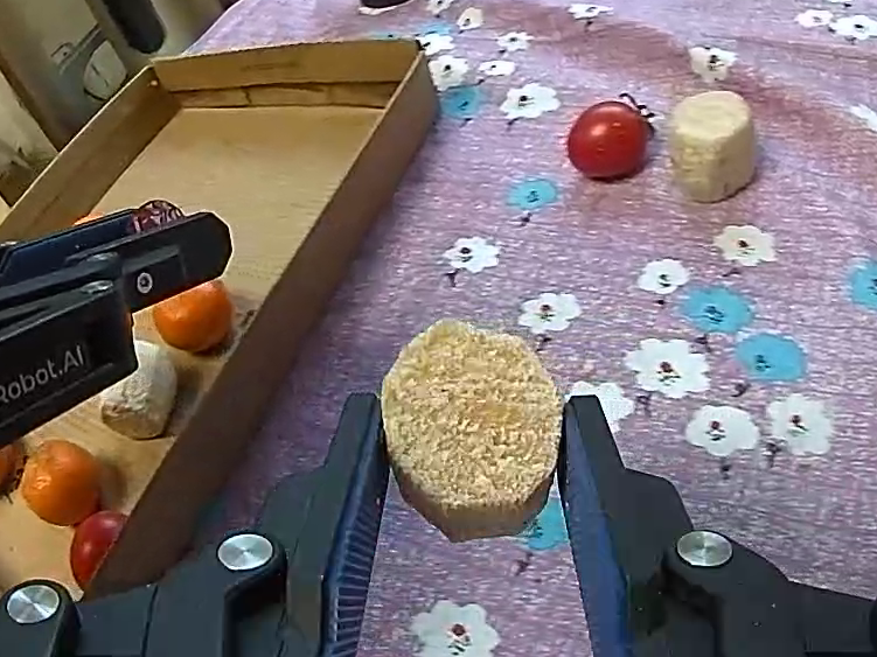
Tapping the tray at pixel x=296, y=140 on its right edge sends it which way, toward the centre or away from the centre of the image?
(A) away from the centre
(B) toward the centre
Answer: A
Suppose a sheet of paper hides the photo's right half. Would most of the small red tomato at pixel x=607, y=146 be hidden?
(A) no
(B) yes
Answer: B
Which image half, right or left, should the arm drop a lid in so it shares a side with the part of the tray at pixel x=296, y=140?
(A) right
(B) left
Answer: B
